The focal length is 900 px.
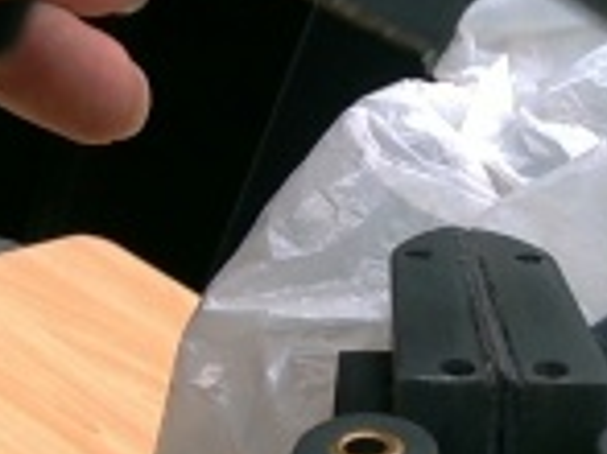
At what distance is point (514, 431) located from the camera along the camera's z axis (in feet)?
0.248

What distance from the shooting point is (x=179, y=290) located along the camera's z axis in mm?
681

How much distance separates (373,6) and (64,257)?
55.6cm

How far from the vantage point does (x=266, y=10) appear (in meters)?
1.510

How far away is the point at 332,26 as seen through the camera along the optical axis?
1.514 metres

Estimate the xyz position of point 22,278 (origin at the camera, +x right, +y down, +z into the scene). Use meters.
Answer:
(-0.189, 0.036, 0.630)

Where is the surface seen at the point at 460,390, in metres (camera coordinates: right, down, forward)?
(0.014, 0.014, 0.076)

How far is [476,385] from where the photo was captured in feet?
0.250

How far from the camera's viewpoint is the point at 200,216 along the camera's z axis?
65.39 inches

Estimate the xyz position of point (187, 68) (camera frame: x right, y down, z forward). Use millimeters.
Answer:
(-192, -270, 1558)

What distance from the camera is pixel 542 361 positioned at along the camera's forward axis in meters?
0.079

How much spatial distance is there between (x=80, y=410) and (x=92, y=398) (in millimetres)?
15

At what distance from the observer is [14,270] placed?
0.638 metres

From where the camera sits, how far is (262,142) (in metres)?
1.599
